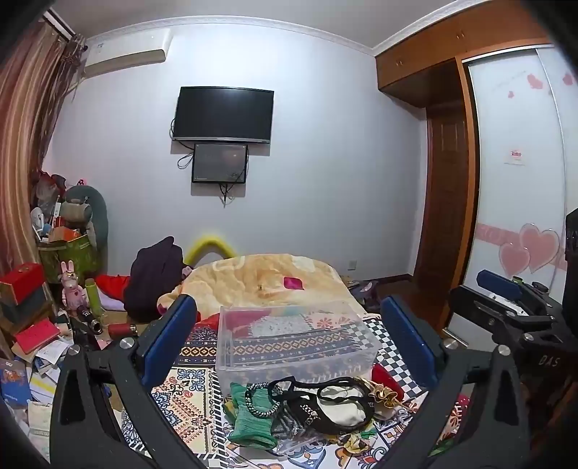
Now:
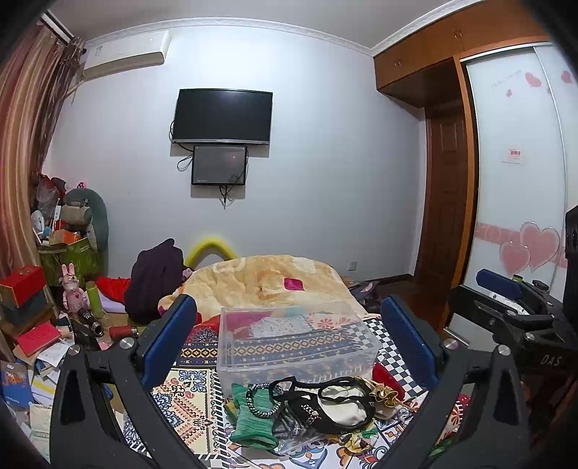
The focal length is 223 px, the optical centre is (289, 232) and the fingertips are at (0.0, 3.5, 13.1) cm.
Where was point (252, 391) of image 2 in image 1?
[251, 391]
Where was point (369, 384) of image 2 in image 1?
[368, 384]
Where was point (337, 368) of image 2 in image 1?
[337, 368]
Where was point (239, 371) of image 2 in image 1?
[238, 371]
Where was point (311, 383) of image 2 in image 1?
[311, 383]
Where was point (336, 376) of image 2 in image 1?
[335, 376]
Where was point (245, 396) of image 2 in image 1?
[244, 396]
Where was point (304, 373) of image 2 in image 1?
[303, 373]
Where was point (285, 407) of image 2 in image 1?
[284, 407]
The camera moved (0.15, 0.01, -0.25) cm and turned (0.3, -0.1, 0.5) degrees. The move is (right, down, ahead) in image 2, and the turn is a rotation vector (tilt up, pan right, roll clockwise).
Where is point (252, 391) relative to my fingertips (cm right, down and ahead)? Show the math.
In image 1: (251, 391)
Lens distortion: too large to triangulate
Depth by eye ≈ 22.5 cm
Right of the camera ≈ -4.7 cm
Down from the camera ≈ 20.0 cm
From the fingertips = (right, down, depth) − fingertips = (-4.7, 20.0, 22.5) − (0.0, 3.5, 13.1) = (-4.7, 16.5, 9.4) cm
Would closing now pinch that exact spot? no
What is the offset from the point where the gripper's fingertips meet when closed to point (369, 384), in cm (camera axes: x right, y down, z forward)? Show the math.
In image 1: (368, 384)
Lens distortion: too large to triangulate
Depth by eye ≈ 24.9 cm
Right of the camera ≈ 11.4 cm
Down from the camera ≈ 21.7 cm
From the fingertips = (right, down, depth) − fingertips = (11.4, 21.7, 24.9) − (0.0, 3.5, 13.1) = (11.4, 18.2, 11.8) cm
Would closing now pinch that exact spot? no
